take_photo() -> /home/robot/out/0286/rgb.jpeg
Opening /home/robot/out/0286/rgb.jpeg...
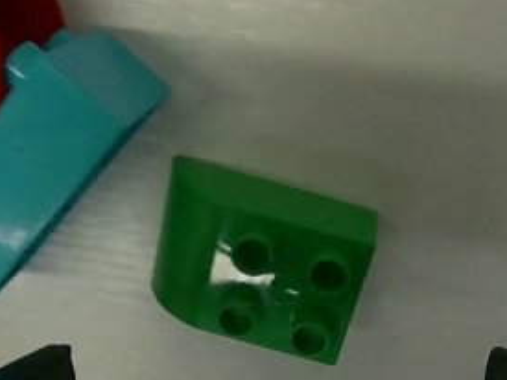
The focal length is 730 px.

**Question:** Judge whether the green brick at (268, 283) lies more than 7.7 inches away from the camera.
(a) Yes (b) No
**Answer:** (b) No

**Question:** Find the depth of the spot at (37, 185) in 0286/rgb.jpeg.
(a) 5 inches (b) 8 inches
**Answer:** (a) 5 inches

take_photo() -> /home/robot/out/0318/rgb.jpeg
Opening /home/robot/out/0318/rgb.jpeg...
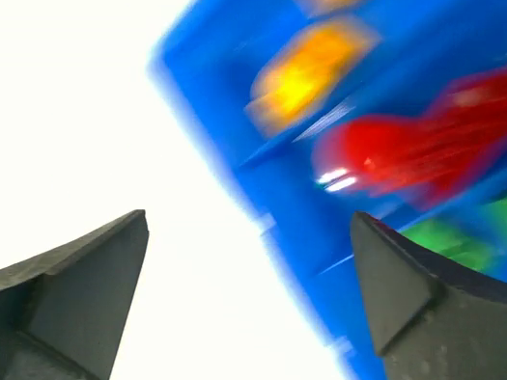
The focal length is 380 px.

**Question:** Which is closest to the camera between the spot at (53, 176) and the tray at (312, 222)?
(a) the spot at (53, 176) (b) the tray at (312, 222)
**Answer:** (b) the tray at (312, 222)

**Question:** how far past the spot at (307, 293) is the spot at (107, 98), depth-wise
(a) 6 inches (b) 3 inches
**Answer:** (a) 6 inches

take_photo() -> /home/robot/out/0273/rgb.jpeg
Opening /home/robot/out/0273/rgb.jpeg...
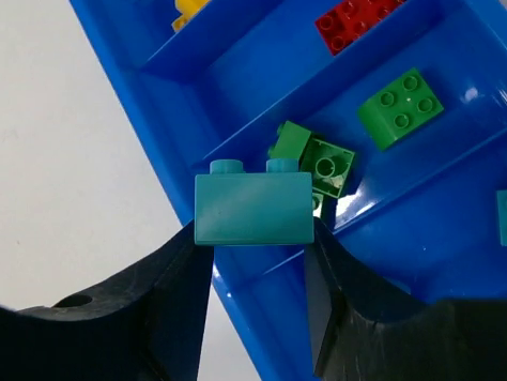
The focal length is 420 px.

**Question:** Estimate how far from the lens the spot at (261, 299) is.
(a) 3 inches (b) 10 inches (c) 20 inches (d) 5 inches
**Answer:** (b) 10 inches

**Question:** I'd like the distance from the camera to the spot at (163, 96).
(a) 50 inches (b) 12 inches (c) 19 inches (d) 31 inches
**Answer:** (b) 12 inches

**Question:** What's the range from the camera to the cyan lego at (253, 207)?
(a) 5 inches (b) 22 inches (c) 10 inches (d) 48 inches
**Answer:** (a) 5 inches

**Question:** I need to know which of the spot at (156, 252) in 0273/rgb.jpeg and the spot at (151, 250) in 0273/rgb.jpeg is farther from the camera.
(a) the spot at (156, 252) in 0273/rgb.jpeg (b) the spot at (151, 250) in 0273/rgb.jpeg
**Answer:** (b) the spot at (151, 250) in 0273/rgb.jpeg

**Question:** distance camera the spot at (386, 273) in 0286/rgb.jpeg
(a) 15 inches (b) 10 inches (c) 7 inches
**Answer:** (c) 7 inches

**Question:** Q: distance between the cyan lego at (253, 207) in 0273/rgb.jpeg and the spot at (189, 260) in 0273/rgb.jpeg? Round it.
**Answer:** 1 inch

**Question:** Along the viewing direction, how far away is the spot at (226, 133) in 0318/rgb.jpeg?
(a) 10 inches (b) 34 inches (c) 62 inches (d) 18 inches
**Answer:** (a) 10 inches

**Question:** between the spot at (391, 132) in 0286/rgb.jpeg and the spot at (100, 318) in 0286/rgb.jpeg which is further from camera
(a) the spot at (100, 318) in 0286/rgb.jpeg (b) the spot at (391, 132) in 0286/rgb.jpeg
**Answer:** (a) the spot at (100, 318) in 0286/rgb.jpeg

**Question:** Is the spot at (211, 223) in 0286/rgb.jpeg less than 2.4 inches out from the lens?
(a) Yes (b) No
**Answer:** (b) No

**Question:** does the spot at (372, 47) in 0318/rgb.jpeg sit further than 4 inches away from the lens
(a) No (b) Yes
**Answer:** (b) Yes

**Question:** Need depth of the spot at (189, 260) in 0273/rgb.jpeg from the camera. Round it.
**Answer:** 4 inches

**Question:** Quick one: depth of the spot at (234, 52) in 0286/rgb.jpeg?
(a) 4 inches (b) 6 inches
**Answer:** (b) 6 inches

